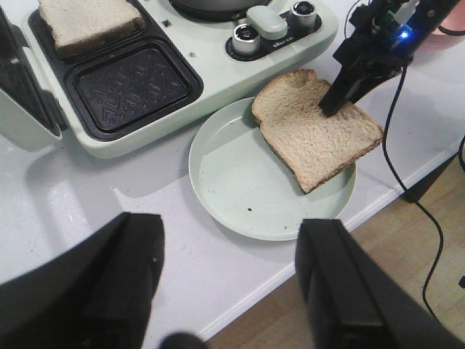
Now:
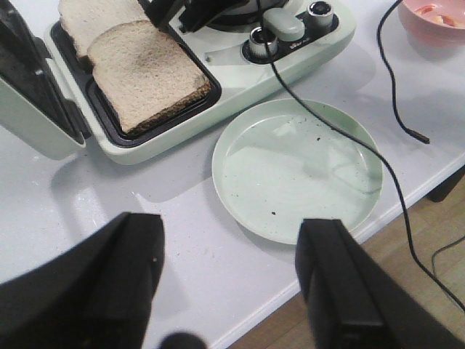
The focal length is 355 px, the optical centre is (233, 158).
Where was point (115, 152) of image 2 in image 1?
[93, 145]
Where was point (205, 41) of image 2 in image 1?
[190, 36]
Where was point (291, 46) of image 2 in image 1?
[274, 45]
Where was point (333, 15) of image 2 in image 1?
[316, 16]
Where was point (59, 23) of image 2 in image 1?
[38, 11]
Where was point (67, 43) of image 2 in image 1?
[45, 33]
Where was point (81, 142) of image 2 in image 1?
[58, 134]
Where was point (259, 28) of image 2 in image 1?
[243, 25]
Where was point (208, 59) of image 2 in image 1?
[191, 55]
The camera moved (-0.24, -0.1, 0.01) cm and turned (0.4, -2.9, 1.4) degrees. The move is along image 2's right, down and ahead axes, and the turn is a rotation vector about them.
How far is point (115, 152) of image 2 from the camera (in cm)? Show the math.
Match in image 1: (93, 145)
Lens distortion: small
Corrected for the turn = (93, 145) rotated by (-0.4, 2.9, -1.4) degrees = (113, 151)
Parallax in x = 113 - 115 = -2 px, too small to triangulate
Depth ~ 37.0 cm
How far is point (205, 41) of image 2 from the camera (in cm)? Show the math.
Match in image 1: (190, 36)
Lens distortion: small
Corrected for the turn = (190, 36) rotated by (-0.4, 2.9, -1.4) degrees = (205, 40)
Parallax in y = 40 - 41 = -1 px, too small to triangulate
Depth ~ 45.1 cm
